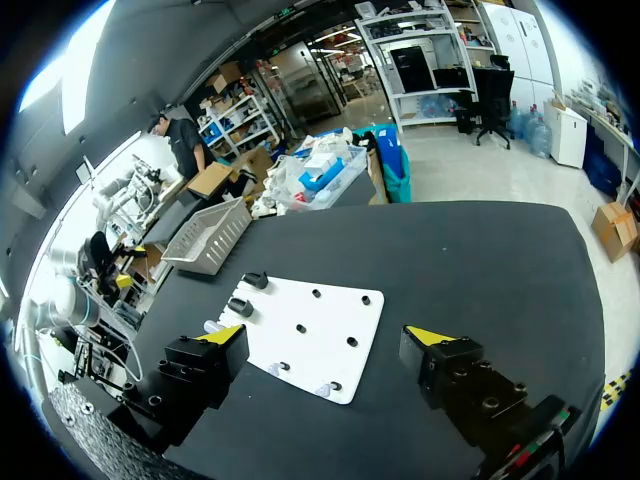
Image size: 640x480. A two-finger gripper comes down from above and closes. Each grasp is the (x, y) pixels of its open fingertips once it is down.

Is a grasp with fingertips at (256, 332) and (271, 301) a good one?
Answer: No

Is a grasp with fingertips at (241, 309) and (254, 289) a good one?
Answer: No

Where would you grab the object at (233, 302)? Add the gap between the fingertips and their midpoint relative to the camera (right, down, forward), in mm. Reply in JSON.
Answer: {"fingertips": [[239, 321], [250, 299]], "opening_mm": 48, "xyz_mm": [-144, 107, 354]}

